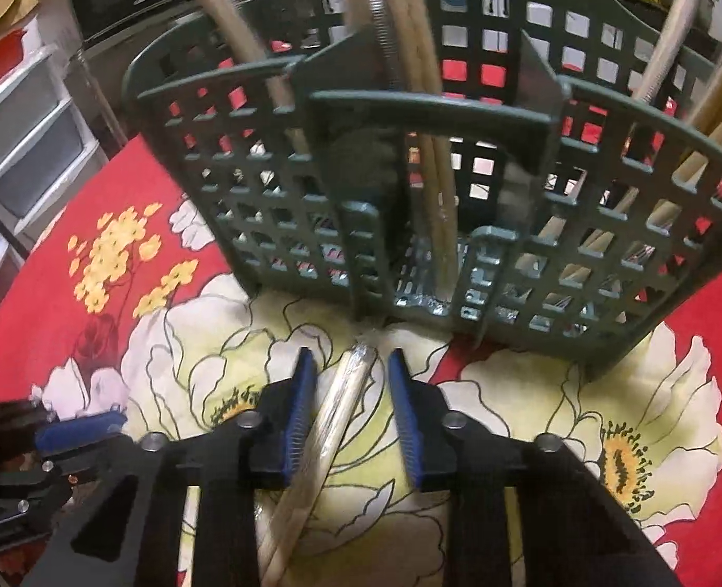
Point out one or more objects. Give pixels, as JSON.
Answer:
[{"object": "dark green slotted basket", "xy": [458, 209]}]

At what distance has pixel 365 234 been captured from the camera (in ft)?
0.303

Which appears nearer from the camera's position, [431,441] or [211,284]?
[431,441]

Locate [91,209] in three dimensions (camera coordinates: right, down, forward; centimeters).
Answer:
(-27.8, -8.3, 23.6)

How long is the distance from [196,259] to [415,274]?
0.402 feet

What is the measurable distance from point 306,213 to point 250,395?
0.076m

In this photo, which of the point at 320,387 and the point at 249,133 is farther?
the point at 320,387

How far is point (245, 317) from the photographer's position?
5.56 inches

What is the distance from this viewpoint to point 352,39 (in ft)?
0.208

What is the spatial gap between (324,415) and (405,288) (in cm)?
5.8

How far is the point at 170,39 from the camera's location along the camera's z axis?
67 millimetres

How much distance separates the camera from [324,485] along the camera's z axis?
98 millimetres

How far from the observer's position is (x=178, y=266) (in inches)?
6.59

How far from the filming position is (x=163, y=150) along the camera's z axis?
83mm

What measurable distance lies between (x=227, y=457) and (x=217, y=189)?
0.271ft

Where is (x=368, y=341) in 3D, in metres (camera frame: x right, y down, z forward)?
(0.003, 0.019, 0.127)

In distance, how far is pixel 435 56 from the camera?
79mm

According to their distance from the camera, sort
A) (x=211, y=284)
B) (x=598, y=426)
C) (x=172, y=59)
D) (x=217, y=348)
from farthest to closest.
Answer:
(x=211, y=284) > (x=217, y=348) > (x=598, y=426) > (x=172, y=59)
